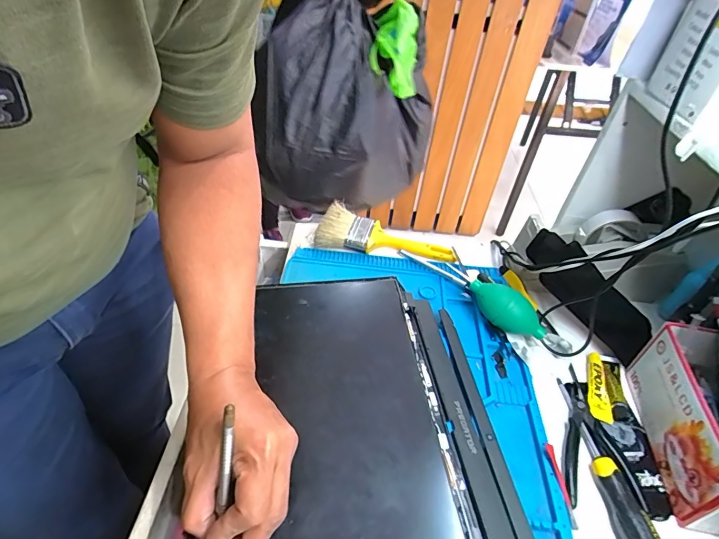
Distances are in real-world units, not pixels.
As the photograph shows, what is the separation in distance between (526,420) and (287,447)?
27.3 centimetres

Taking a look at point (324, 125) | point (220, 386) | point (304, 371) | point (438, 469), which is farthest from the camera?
point (324, 125)

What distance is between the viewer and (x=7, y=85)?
0.580 feet

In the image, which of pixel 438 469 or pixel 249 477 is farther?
pixel 438 469

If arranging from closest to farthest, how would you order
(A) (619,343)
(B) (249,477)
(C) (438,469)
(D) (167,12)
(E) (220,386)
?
(D) (167,12)
(B) (249,477)
(E) (220,386)
(C) (438,469)
(A) (619,343)

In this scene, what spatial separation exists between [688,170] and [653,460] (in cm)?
29.8

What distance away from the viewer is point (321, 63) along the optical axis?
1013 millimetres

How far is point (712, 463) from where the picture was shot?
14.59 inches

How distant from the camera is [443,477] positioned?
40.5 cm

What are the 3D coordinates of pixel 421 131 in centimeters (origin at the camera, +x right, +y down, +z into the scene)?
(18.1, -40.6, 123.8)

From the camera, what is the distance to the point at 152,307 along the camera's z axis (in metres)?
0.54

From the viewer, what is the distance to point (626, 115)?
561 millimetres

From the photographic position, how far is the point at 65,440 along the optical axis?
19.24 inches

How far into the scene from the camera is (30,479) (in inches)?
17.66

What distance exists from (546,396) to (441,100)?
58.68 inches

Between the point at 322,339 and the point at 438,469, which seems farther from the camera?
the point at 322,339

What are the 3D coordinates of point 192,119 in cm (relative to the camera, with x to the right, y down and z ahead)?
(-13.4, -12.1, 33.2)

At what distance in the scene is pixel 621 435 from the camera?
462 mm

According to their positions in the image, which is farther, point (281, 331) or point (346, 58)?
point (346, 58)

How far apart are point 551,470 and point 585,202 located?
1.284 feet

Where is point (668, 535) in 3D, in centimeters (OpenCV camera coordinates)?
(28.7, 24.7, 40.0)

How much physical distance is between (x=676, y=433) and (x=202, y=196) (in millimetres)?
507

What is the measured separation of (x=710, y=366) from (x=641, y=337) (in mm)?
78
